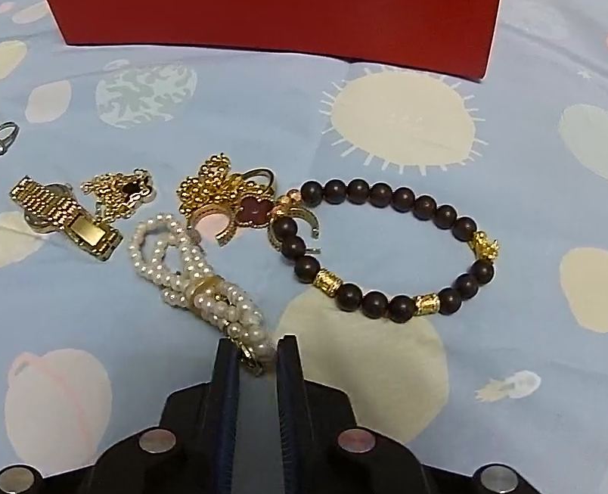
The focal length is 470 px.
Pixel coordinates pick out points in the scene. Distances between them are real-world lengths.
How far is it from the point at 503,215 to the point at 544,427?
0.075 m

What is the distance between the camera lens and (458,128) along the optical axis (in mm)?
180

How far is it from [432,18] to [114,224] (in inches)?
6.08

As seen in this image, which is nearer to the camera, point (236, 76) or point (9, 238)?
point (9, 238)

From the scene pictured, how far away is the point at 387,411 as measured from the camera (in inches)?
4.80

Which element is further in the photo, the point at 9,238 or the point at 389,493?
the point at 9,238

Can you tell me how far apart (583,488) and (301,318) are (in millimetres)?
102

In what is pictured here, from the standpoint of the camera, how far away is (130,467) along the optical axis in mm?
69

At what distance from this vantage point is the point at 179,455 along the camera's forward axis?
0.075 metres

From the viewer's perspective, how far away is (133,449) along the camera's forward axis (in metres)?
0.074

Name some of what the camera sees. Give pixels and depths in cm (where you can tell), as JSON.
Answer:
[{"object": "light blue spotted cloth", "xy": [595, 163], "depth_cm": 17.0}, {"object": "empty red box", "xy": [279, 11], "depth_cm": 19.3}, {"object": "gold watch-band bracelet", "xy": [62, 215]}, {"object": "pearl bracelet", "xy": [190, 287]}, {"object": "dark bead bracelet", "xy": [395, 250]}, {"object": "silver ring", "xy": [1, 137]}]

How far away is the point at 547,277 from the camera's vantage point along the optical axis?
14.2 cm

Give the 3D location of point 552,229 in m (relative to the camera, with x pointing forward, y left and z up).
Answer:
(0.153, -0.091, 0.006)

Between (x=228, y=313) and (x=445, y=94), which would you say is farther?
(x=445, y=94)

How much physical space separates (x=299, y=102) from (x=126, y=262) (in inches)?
3.84

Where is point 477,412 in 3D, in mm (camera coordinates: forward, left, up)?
(120, -50, -47)

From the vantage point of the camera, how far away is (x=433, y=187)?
0.164m

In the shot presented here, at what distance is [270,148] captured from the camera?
177 millimetres
